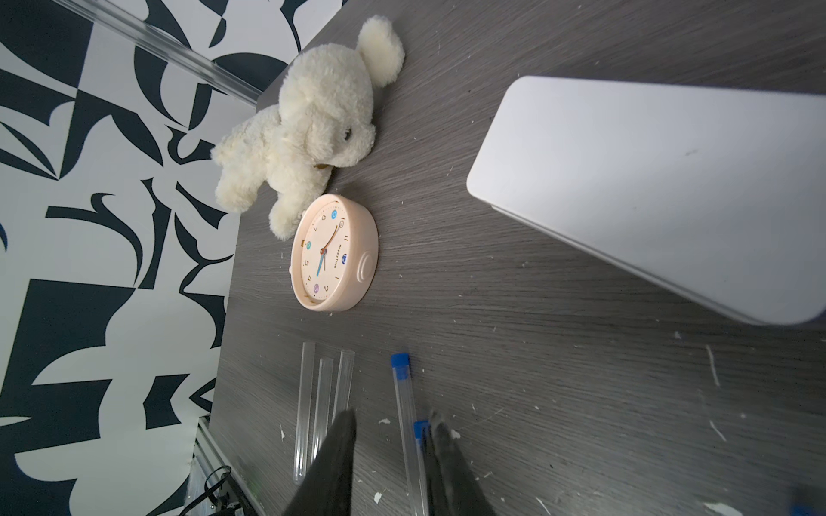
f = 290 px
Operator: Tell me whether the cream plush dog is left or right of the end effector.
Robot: Left
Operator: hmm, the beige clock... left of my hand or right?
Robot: Left
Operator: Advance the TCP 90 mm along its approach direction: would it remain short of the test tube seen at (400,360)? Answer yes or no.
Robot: Yes
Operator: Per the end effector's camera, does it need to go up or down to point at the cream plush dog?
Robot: Up
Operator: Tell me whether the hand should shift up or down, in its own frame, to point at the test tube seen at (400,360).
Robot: Down
